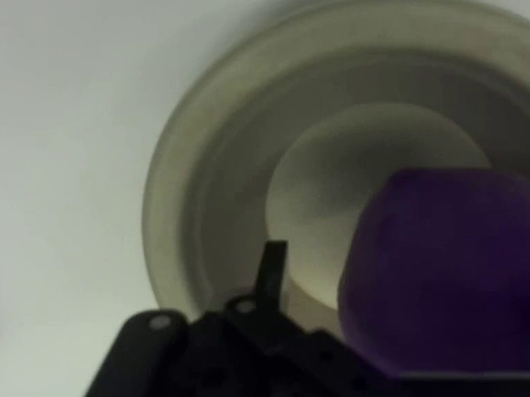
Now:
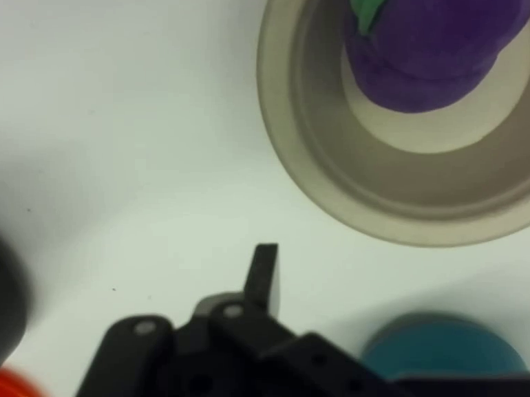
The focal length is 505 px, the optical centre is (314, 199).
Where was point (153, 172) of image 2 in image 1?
[41, 301]
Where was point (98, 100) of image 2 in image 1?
out of view
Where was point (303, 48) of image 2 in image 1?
[204, 202]
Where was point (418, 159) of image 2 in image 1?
hidden
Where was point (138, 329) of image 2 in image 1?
on the gripper
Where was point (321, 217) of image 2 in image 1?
hidden
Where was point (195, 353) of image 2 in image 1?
on the gripper
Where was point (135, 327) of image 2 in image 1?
on the gripper
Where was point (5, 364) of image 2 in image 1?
out of view
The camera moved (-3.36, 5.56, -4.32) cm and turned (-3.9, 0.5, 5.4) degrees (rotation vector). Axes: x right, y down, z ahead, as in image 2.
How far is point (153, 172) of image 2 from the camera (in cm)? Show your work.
Match in image 1: (41, 301)
Lens distortion: small
Without the rotation = (41, 301) rotated by (3.9, -0.5, -5.4) degrees = (48, 291)
Disparity in y = 291 - 172 = 119 px
Pixels from centre = 291 - 199 = 92 px
Depth = (focal length · move down - pixels from centre · move ahead) / disparity = (505 · 5.56 - 92 · (-4.32)) / 119 = (2807.8 - (-397.44)) / 119 = 3205.24 / 119 = 26.9 cm
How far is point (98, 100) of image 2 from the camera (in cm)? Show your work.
Match in image 1: out of view, so can't triangulate
Estimated depth ≈ 25.3 cm
